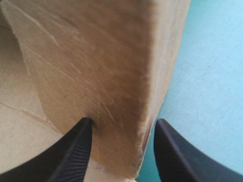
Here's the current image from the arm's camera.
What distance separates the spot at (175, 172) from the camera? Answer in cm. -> It's about 8.1 centimetres away.
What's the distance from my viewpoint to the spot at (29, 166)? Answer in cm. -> 6.8 centimetres.
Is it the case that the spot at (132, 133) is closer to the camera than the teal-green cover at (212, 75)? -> Yep
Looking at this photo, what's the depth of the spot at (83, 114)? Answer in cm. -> Close to 13.6 centimetres.
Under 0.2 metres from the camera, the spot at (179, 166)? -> Yep
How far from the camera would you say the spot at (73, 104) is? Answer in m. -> 0.137 metres or so.
